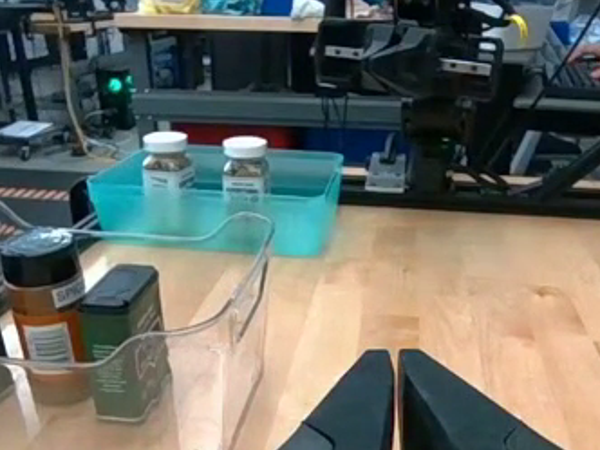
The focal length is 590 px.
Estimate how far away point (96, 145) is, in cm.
436.0
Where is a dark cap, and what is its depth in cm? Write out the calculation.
Position in the image: (37, 255)
Edge pixels: (2, 263), (75, 251)
Size in the image = √((75 − 2)² + (263 − 251)²) = 74 px
Real size ≈ 4.2 cm
Distance from the camera = focal length × real size ÷ size in the image = 590 × 4.2 ÷ 74 = 33.5 cm
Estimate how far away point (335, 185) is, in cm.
67.0
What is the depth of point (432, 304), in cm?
52.8
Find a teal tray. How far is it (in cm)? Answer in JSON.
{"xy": [154, 214], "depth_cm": 61.3}
